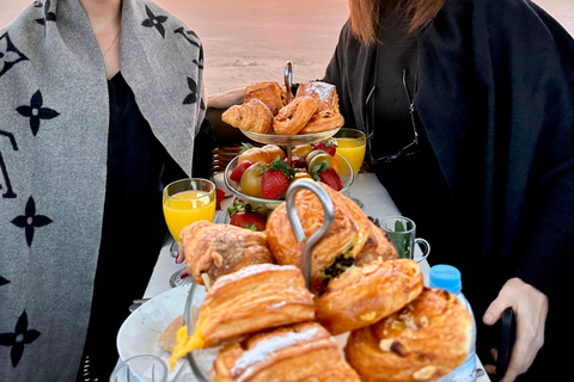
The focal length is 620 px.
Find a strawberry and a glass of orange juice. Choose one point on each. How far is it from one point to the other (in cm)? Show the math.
Strawberry: pixel (275, 179), depth ≈ 77.9 cm
Glass of orange juice: pixel (187, 208), depth ≈ 83.7 cm
Difference across the image ≈ 12.7 cm
Depth difference = 83.7 - 77.9 = 5.8 cm
Distance = √(difference across the image² + depth difference²) = √(12.7² + 5.8²) = 14.0 cm
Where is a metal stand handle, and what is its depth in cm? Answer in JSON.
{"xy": [298, 223], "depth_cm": 47.6}
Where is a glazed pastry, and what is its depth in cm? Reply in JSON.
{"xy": [248, 306], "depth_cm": 43.3}
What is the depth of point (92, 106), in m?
0.986
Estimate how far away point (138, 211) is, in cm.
107.7
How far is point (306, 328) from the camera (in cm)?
42.9
